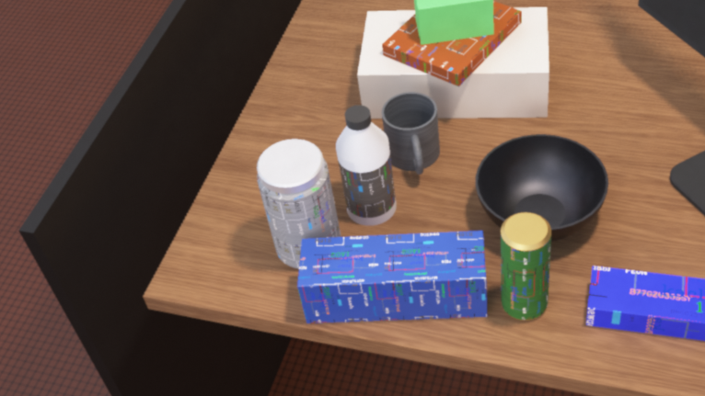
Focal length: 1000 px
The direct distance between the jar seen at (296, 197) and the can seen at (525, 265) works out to two hundred sixty-five millimetres.
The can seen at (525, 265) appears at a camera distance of one thousand sixty-two millimetres.
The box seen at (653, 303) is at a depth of one thousand ninety-five millimetres.
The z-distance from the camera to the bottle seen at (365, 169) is one thousand one hundred eighty-eight millimetres.
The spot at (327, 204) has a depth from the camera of one thousand one hundred sixty-four millimetres.
